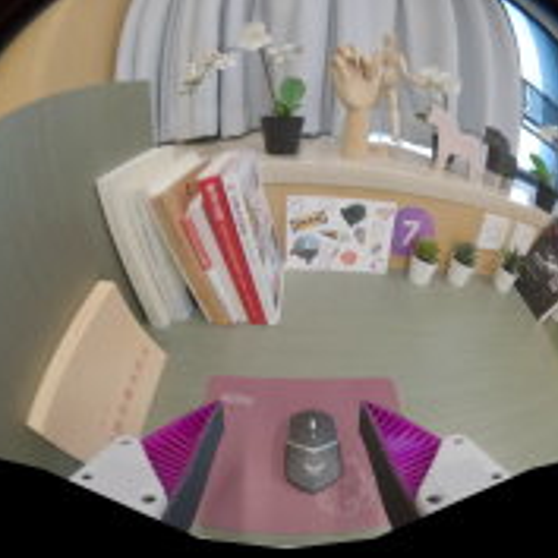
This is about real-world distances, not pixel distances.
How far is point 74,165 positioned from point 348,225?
1.548 ft

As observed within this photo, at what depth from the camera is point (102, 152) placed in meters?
0.29

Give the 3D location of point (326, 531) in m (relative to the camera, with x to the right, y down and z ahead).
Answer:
(0.049, 0.268, 0.195)

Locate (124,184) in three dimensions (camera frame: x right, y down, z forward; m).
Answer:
(-0.211, -0.132, 0.318)

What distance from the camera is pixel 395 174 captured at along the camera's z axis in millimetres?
455

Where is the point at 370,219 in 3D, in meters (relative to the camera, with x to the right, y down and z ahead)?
(0.175, -0.118, 0.506)

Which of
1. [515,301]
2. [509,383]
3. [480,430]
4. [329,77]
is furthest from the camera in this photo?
[329,77]

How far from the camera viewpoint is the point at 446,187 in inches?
17.83

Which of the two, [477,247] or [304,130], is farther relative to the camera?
[304,130]

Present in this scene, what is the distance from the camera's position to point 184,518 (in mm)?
62

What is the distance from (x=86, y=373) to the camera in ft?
0.77

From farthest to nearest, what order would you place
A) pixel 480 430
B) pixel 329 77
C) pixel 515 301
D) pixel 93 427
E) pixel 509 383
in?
pixel 329 77 > pixel 515 301 > pixel 509 383 > pixel 480 430 > pixel 93 427

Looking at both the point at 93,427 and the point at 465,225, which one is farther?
the point at 465,225

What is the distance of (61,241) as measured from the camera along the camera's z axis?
9.36 inches

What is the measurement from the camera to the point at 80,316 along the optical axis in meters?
0.26

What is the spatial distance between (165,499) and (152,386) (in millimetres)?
333

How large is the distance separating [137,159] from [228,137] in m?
0.41

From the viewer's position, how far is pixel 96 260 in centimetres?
30.9

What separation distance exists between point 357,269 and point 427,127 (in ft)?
2.00

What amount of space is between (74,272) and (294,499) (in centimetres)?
36.6

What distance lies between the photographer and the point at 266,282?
16.12 inches

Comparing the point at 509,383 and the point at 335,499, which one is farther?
the point at 509,383

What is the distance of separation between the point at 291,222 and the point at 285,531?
49.6 cm
